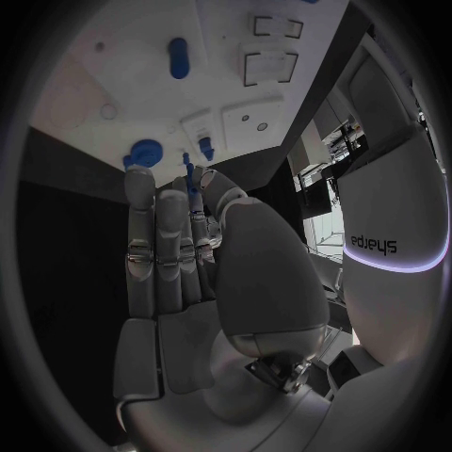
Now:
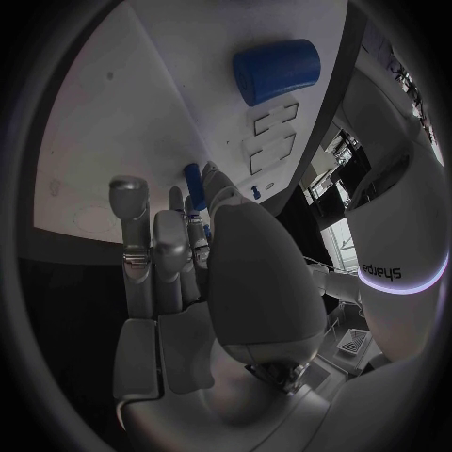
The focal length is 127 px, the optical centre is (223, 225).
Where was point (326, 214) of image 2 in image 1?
[311, 204]
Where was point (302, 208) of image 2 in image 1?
[289, 192]
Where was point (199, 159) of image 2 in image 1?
[189, 38]
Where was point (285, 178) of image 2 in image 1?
[280, 129]
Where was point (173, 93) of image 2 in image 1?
out of view
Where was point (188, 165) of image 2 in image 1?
[176, 40]
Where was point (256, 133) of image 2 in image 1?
[255, 34]
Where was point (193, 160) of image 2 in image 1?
[182, 36]
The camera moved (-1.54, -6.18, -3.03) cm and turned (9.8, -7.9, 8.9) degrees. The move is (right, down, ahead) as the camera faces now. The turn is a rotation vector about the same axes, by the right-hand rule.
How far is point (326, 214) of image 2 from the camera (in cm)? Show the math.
In image 1: (311, 204)
Lens distortion: too large to triangulate
Estimated depth ≈ 125.6 cm
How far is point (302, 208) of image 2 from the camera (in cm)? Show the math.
In image 1: (289, 192)
Lens distortion: too large to triangulate
Estimated depth ≈ 130.9 cm
